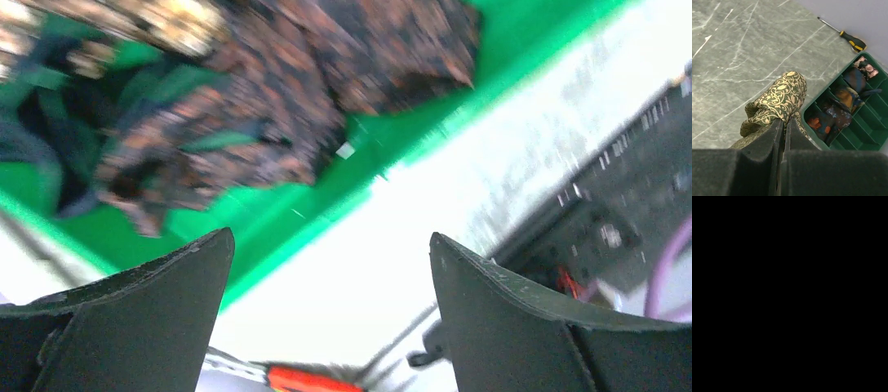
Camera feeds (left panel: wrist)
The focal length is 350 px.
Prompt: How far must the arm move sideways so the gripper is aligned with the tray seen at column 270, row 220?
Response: I'd say 5.5 cm to the left.

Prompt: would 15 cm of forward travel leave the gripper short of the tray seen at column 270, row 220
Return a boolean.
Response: False

